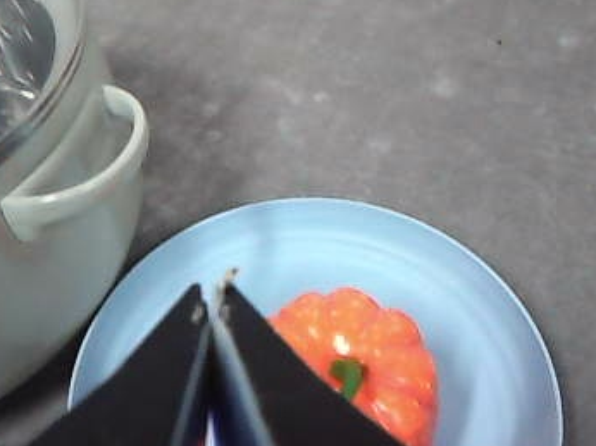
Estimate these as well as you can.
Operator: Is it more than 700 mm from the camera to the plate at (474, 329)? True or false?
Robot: false
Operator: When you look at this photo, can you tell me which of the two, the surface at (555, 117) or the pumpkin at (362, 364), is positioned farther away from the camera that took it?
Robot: the surface at (555, 117)
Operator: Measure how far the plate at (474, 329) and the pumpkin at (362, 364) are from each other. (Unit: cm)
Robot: approximately 8.5 cm
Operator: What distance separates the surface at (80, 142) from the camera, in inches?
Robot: approximately 12.0 in
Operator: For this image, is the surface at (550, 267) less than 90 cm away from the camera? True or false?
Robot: true
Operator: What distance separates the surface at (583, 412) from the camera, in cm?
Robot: approximately 34.6 cm
